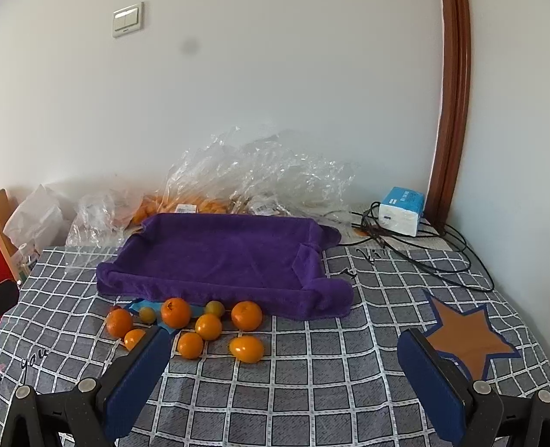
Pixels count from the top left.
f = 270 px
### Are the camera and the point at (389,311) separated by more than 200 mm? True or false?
true

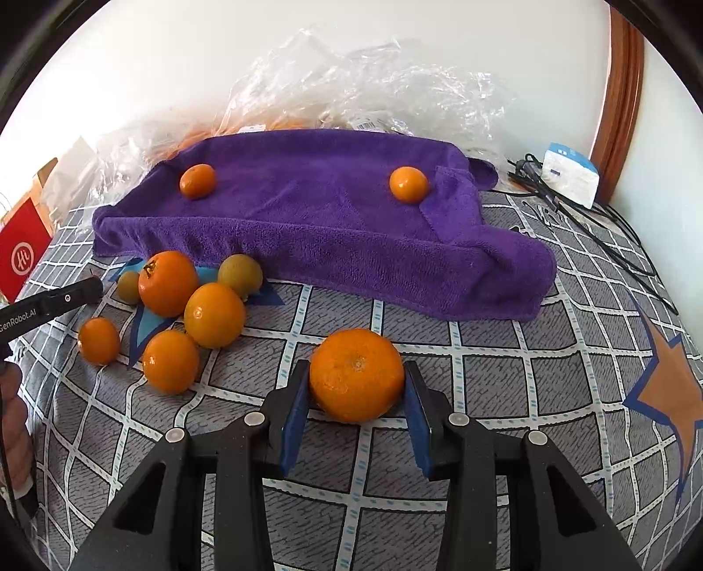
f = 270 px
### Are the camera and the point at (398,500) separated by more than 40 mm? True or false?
true

